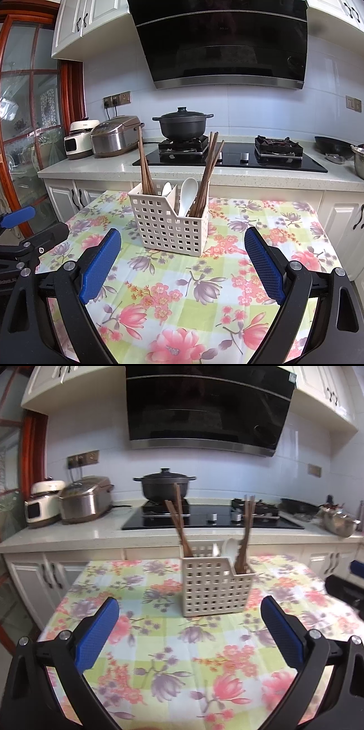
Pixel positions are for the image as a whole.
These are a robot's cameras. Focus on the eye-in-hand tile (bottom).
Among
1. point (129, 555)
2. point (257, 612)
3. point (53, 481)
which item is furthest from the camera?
point (53, 481)

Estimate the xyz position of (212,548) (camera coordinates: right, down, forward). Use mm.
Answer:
(66, 2, 375)

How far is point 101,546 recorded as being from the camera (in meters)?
0.553

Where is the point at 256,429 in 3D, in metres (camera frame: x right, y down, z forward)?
(0.428, -0.701, 0.767)

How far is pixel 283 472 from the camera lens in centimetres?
103.9

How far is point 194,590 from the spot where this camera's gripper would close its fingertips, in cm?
19.8

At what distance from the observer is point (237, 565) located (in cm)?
35.3

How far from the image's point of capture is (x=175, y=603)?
398mm

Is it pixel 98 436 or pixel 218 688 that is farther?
pixel 98 436

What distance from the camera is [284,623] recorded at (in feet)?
0.227

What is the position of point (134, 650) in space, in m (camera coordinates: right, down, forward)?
(-0.090, 0.189, 0.272)

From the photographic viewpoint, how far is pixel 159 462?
98.8 centimetres

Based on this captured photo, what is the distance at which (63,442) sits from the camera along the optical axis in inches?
33.33

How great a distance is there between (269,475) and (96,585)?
48.48 inches

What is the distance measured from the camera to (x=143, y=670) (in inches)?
9.22

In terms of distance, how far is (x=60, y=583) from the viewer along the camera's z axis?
63.1 centimetres

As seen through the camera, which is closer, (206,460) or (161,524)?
(161,524)

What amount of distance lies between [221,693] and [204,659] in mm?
73

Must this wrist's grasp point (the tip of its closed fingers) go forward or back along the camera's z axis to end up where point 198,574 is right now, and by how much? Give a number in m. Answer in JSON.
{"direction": "forward", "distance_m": 0.182}

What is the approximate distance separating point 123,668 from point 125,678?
20 mm

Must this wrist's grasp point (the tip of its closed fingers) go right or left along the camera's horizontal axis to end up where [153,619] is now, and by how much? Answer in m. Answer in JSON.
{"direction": "left", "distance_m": 0.070}

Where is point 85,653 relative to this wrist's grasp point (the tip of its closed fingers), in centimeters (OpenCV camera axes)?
(-4.9, 0.9, -7.3)

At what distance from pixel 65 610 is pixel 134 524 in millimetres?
407

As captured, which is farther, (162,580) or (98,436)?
(98,436)

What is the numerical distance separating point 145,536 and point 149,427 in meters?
0.660

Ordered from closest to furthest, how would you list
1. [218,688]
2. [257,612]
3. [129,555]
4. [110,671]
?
[218,688], [110,671], [257,612], [129,555]

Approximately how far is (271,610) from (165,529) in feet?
1.762
